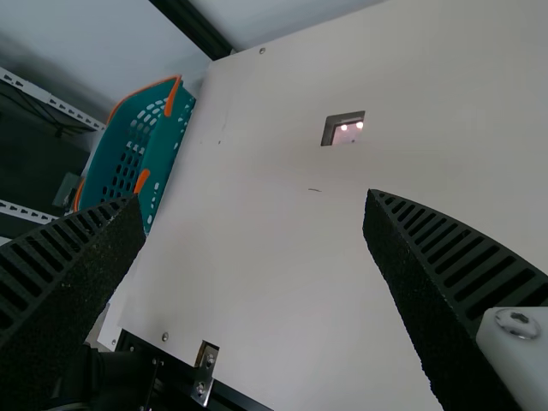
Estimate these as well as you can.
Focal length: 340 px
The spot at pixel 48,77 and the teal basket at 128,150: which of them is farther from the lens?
the spot at pixel 48,77

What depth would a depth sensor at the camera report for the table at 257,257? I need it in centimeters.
49.3 cm

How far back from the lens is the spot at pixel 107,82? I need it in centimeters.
112.0 cm

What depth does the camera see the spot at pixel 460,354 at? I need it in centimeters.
6.7 cm

